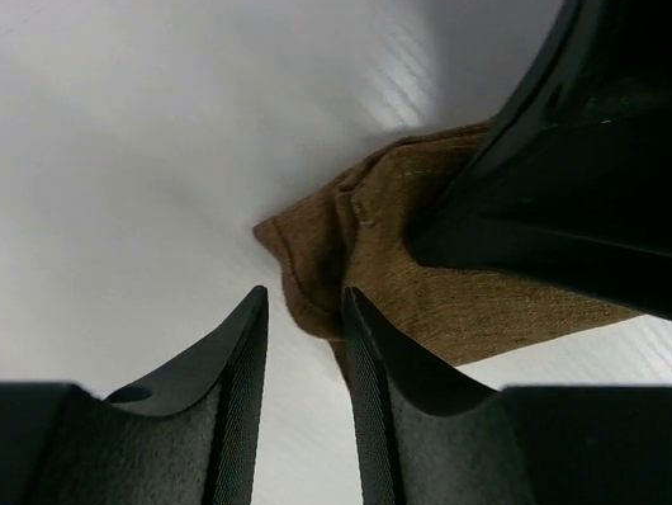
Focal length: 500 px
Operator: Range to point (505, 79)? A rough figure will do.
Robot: 6 inches
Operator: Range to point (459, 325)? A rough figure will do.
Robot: 7 inches
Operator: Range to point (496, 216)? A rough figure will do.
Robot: 5 inches
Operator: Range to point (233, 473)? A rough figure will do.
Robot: 3 inches
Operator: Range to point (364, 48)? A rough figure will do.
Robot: 6 inches
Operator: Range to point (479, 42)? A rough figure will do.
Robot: 6 inches
